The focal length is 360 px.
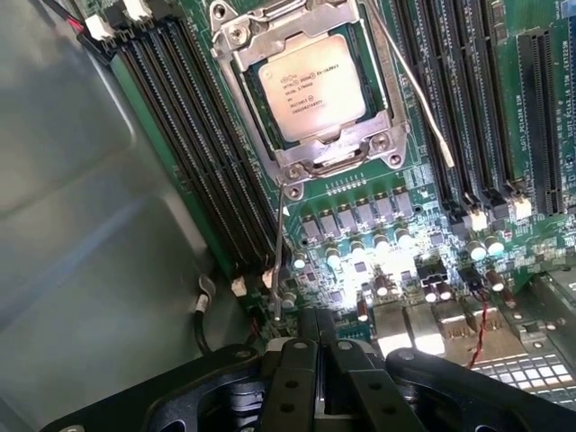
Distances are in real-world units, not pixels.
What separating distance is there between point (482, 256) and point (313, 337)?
0.416 feet

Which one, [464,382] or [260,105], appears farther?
[260,105]

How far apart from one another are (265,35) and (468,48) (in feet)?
0.29

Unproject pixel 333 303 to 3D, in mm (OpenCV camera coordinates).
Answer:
(30, 55, 231)

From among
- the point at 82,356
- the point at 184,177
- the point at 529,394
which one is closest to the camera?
the point at 529,394

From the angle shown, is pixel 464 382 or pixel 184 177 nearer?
pixel 464 382

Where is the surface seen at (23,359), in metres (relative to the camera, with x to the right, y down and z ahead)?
(-0.077, 0.041, 0.102)

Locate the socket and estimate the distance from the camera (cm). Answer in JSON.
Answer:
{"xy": [236, 55], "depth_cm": 16.2}

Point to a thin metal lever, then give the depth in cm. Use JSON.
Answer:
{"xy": [278, 252], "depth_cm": 19.7}

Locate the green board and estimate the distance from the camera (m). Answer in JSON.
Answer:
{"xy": [540, 252], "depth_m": 0.199}

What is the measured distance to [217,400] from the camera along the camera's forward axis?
0.307 ft

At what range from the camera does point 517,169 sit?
0.18 metres

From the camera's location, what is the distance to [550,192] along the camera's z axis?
0.569 feet

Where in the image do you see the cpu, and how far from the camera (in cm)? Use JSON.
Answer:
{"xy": [312, 87], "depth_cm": 16.4}

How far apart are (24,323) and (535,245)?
238mm

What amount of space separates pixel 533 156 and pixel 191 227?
0.19m

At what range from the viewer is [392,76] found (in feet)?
0.54

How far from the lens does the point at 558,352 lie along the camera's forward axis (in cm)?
18.3

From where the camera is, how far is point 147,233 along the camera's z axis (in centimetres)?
17.4

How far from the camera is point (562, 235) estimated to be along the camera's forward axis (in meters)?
0.19

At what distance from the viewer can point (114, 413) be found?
0.242 feet
